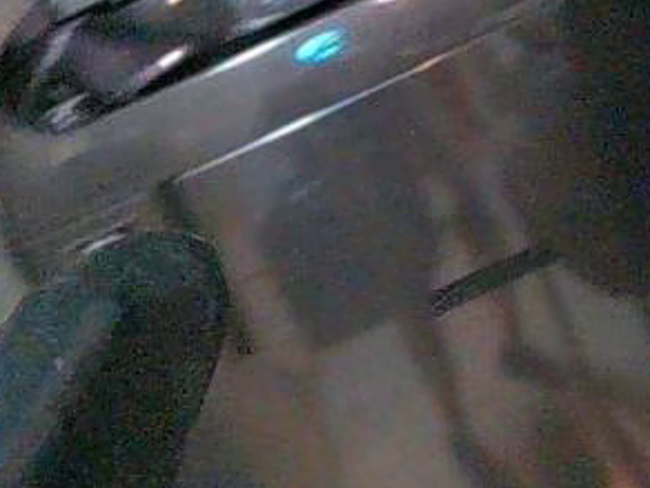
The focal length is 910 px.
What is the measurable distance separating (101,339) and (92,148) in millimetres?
482

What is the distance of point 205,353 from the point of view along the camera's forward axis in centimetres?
9.7

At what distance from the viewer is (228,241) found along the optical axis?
557 mm

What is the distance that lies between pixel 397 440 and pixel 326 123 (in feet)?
0.762

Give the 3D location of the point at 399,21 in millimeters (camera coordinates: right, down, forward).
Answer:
(43, -130, 522)

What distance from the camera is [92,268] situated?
3.47 inches

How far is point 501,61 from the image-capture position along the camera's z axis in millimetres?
537

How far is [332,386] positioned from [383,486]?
3.74 inches

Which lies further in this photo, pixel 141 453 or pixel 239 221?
pixel 239 221

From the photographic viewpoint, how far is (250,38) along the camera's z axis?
529 mm

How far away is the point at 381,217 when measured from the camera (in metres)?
0.562

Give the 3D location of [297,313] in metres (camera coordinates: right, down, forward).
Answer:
(-0.017, 0.043, 0.581)

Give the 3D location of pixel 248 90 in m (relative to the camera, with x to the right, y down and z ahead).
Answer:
(-0.044, -0.088, 0.529)

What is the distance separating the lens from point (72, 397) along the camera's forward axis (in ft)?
0.235

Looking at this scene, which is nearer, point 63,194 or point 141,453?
point 141,453

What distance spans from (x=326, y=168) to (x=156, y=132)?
9.9 cm

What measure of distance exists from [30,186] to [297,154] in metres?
0.156

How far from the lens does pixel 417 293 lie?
1.921ft

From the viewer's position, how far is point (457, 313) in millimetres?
597

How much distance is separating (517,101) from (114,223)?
0.252 metres
